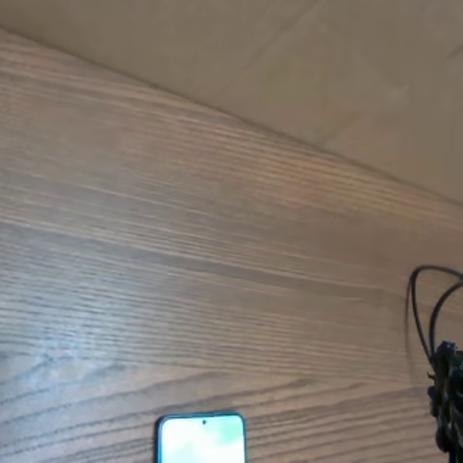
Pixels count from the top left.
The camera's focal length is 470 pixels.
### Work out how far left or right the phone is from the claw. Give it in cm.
left by 0.9 cm

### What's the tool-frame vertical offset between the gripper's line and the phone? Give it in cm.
down by 24.1 cm

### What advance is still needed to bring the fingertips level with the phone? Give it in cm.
approximately 16.9 cm

